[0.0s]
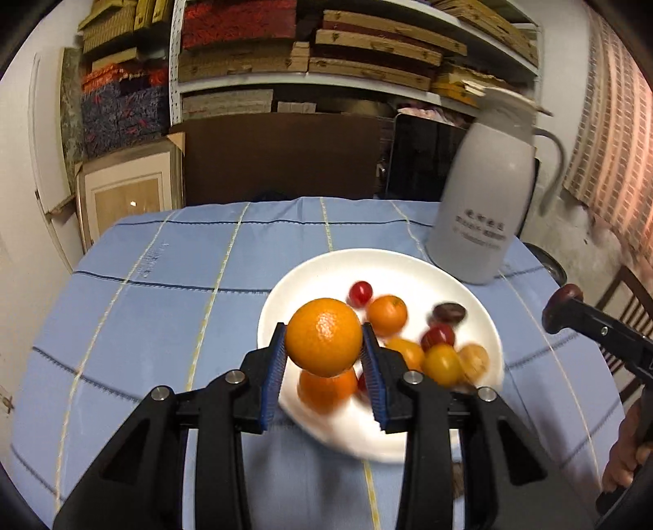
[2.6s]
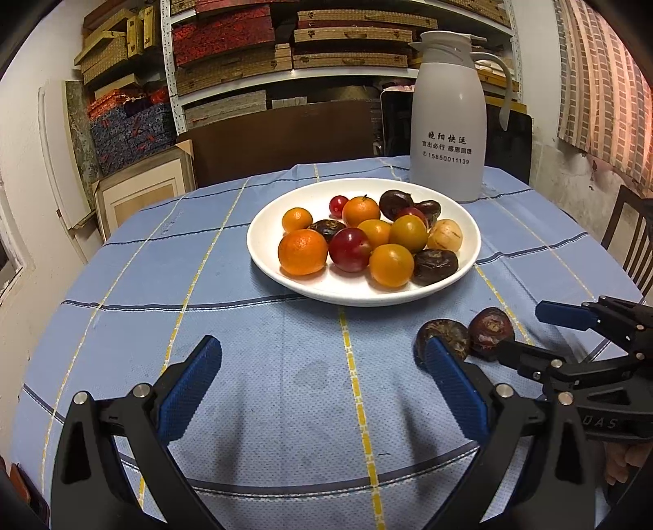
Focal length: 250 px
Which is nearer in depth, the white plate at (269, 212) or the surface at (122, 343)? Looks like the surface at (122, 343).
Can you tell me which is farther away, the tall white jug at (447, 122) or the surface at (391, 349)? The tall white jug at (447, 122).
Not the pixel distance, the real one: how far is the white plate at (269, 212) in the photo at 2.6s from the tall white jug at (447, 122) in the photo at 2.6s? Somewhere around 297 mm.
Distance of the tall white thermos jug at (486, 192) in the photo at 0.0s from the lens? The camera is 275 mm from the tall white thermos jug at (486, 192) in the photo at 0.0s.
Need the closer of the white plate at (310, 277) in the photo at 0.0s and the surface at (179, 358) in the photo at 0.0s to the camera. The surface at (179, 358) in the photo at 0.0s is the nearer one.
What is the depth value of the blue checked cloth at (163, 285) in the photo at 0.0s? The camera is 299 mm from the blue checked cloth at (163, 285) in the photo at 0.0s.
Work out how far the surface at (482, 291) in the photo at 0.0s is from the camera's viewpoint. Maybe 341 mm.
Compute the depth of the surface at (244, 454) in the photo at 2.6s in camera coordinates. The surface at (244, 454) in the photo at 2.6s sits about 121 mm away.
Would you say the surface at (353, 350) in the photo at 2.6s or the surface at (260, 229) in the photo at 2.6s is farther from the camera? The surface at (260, 229) in the photo at 2.6s is deeper.
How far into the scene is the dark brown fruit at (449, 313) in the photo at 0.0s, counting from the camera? Depth: 249 mm.
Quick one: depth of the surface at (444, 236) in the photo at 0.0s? Looks like 355 mm.
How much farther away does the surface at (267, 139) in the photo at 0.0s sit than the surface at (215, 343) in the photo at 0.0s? The surface at (267, 139) in the photo at 0.0s sits 659 mm further back.
